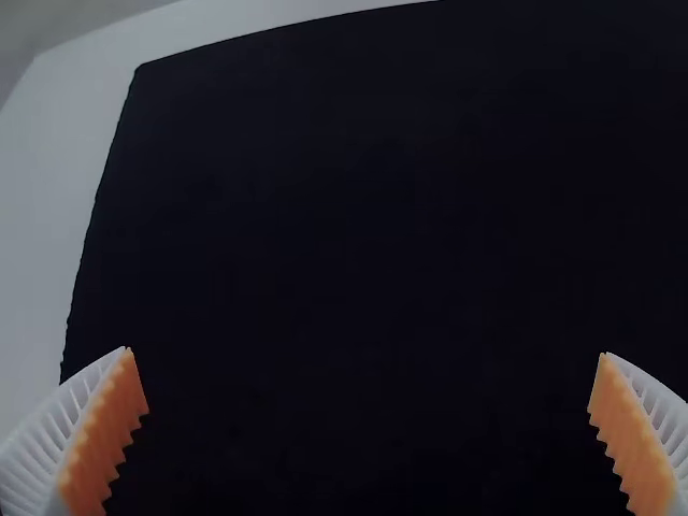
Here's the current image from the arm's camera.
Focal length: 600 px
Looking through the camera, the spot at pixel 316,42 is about 56.7 cm away.
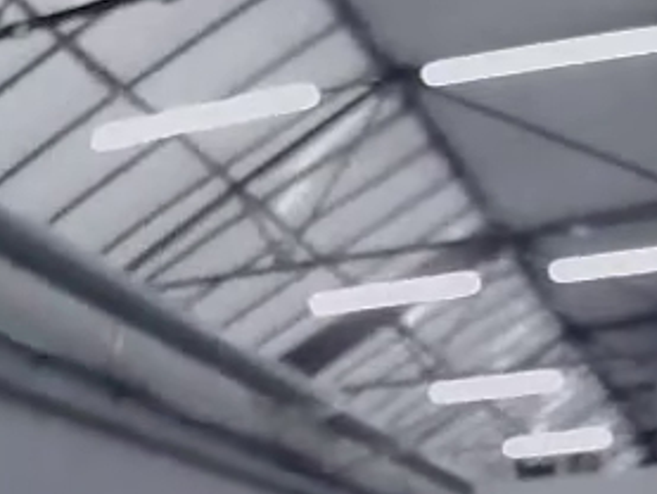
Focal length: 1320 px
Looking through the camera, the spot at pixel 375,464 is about 1022.2 cm away.
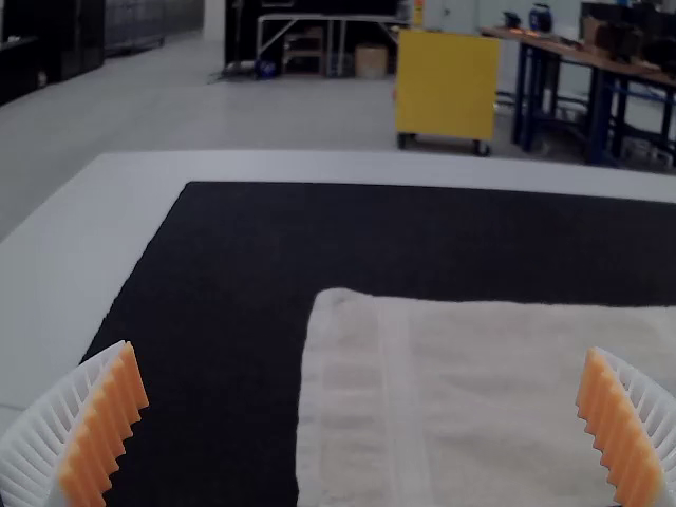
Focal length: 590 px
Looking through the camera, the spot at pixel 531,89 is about 413.3 cm away.
